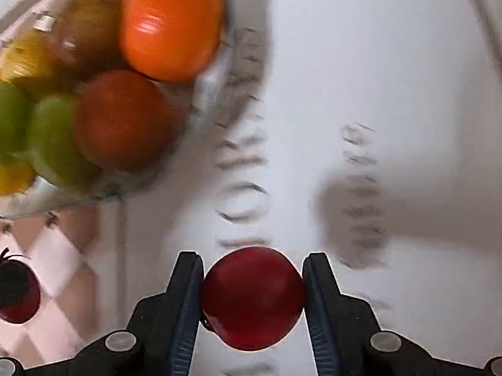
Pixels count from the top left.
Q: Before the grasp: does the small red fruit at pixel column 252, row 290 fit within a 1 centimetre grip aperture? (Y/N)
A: N
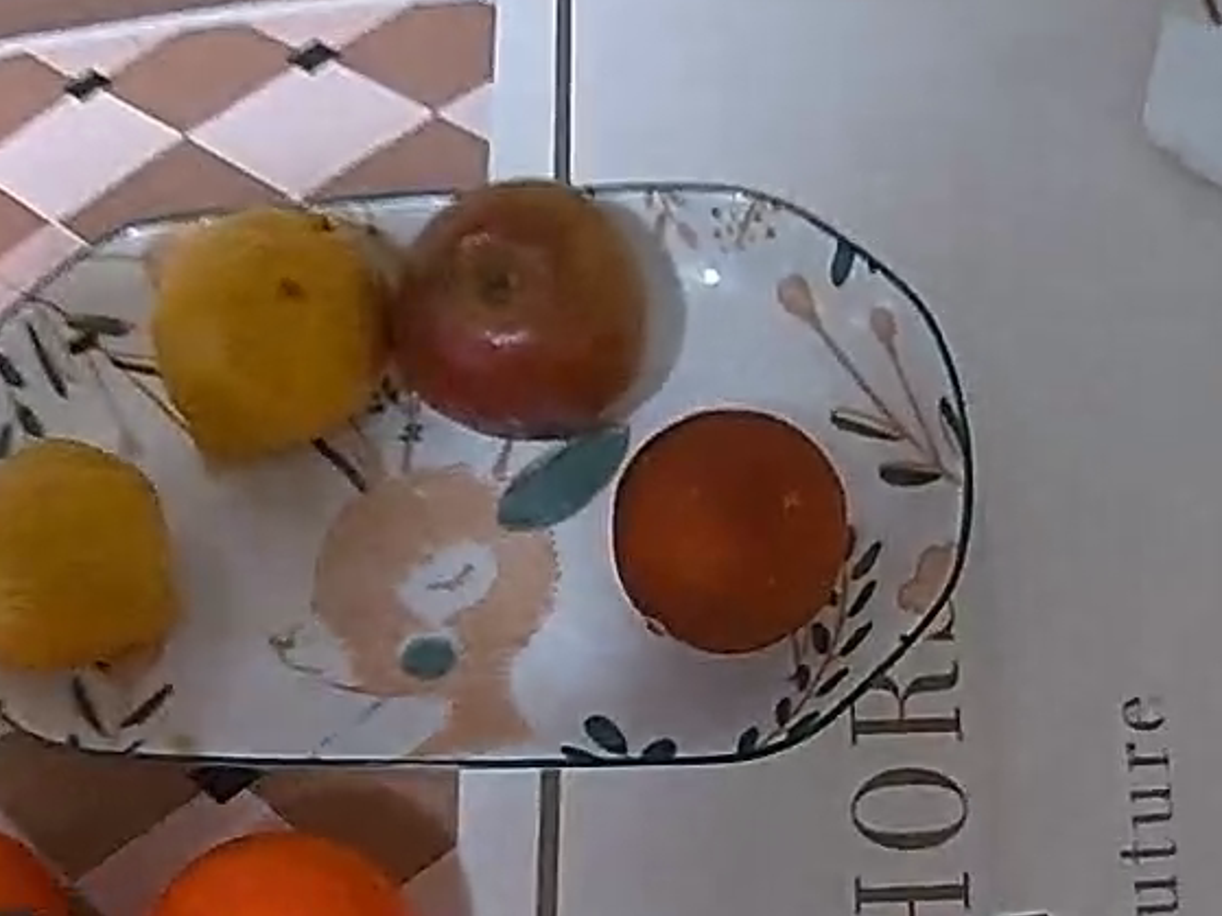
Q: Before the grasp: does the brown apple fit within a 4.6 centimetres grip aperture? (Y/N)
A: N
